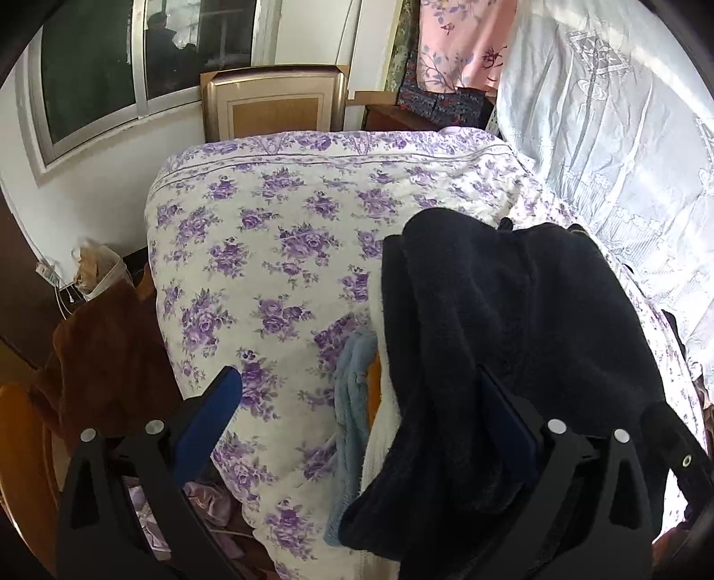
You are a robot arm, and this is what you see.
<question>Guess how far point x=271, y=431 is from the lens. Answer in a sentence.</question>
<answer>Along the camera's viewing axis, point x=271, y=431 is 20.7 centimetres out.</answer>
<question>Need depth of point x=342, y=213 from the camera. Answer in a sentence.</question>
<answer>The distance between the lens and point x=342, y=213 is 38.6 centimetres.</answer>
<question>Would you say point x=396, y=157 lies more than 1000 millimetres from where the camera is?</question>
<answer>no</answer>
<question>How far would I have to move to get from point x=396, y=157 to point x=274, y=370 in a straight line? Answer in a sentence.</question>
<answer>The segment joining point x=396, y=157 and point x=274, y=370 has a length of 49.6 centimetres.</answer>
